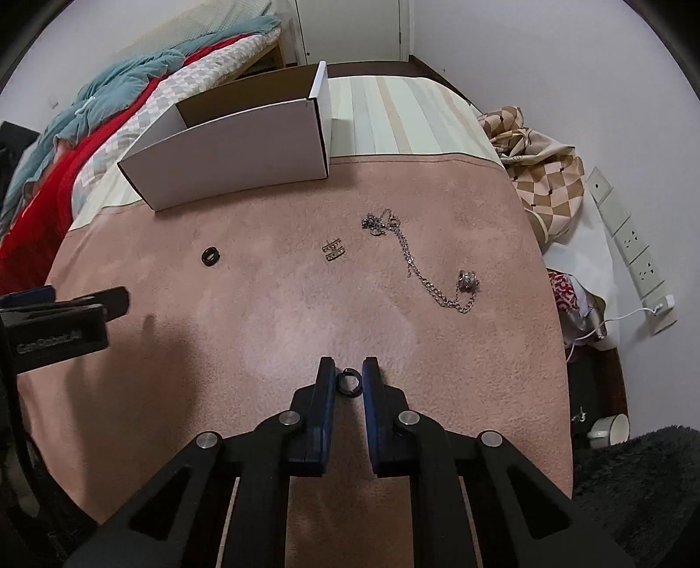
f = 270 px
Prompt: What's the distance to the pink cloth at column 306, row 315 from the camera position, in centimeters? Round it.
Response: Close to 14 centimeters.

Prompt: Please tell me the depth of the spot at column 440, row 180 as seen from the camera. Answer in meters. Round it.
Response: 0.19 meters from the camera.

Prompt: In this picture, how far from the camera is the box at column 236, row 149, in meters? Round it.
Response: 0.16 meters from the camera.

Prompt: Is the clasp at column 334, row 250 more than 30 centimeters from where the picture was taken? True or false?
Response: false

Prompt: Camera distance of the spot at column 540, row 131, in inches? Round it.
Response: Its depth is about 23 inches.

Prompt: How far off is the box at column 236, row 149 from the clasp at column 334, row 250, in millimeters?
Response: It comes to 106 millimeters.

